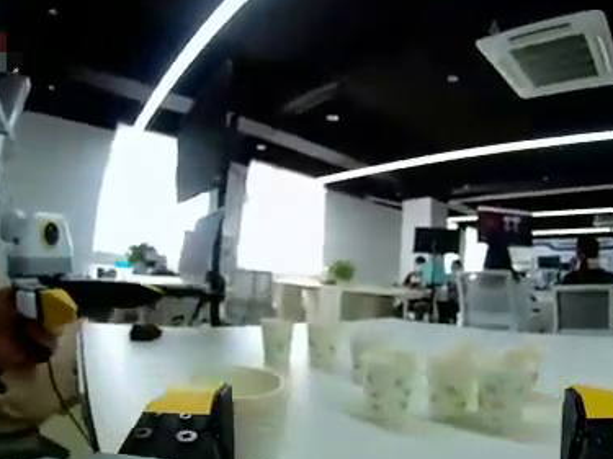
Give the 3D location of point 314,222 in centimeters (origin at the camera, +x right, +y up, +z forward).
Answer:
(15.0, 12.1, 639.7)

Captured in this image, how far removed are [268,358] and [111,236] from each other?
15.294ft

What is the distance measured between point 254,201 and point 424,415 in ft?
18.364

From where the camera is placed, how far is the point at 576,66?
1.716 metres

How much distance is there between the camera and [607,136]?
2.537 m

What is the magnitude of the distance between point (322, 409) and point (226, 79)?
92.5 cm

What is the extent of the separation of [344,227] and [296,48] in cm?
413.5

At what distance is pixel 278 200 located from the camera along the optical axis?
6082 millimetres

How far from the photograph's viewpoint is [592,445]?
0.165 ft

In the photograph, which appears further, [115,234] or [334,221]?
[334,221]

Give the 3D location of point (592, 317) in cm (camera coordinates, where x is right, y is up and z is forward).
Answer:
(168.1, -55.0, 150.5)

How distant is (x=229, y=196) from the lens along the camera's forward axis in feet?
18.241

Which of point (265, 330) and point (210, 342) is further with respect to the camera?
point (210, 342)

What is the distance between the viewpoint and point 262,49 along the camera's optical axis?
296.3 centimetres

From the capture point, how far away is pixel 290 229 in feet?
20.161

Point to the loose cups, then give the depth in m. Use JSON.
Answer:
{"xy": [434, 386], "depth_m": 0.375}

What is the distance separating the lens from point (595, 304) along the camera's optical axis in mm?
1488

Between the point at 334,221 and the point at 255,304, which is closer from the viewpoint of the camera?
the point at 255,304
